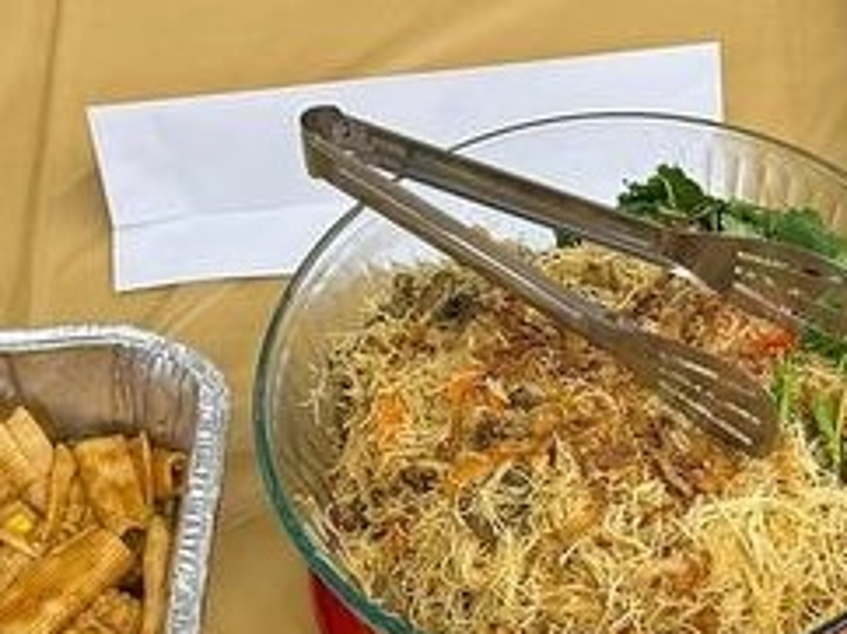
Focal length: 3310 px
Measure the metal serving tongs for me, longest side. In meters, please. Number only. 0.22
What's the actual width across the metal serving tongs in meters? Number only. 0.05
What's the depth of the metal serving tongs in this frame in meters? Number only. 1.27
